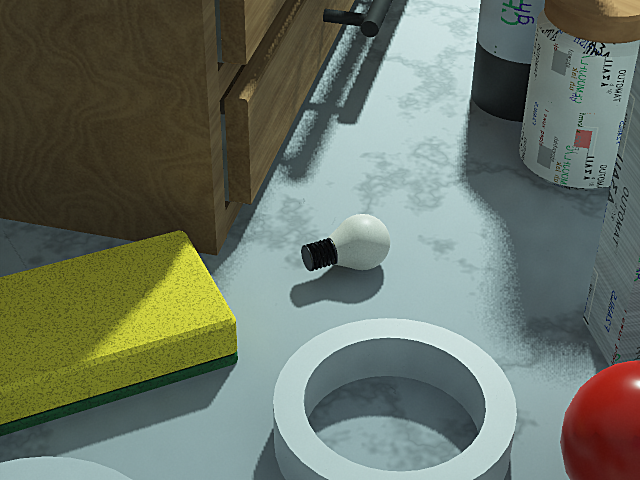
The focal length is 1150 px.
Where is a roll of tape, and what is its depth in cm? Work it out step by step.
Position in the image: (397, 358)
Opposite edges: (273, 398), (514, 398)
Size in pixels = 514 - 273 = 241 px
Real size ≈ 10.1 cm
Depth = focal length · real size / size in pixels = 1150 · 10.1 / 241 = 48.2 cm
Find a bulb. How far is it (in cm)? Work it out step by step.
Position in the image: (350, 245)
Opposite edges: (314, 242), (389, 241)
Size in pixels = √((389 - 314)² + (242 - 241)²) = 75 px
Real size ≈ 3.7 cm
Depth = focal length · real size / size in pixels = 1150 · 3.7 / 75 = 56.7 cm
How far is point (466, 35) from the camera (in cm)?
77.6
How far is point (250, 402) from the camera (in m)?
0.511
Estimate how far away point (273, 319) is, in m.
0.553
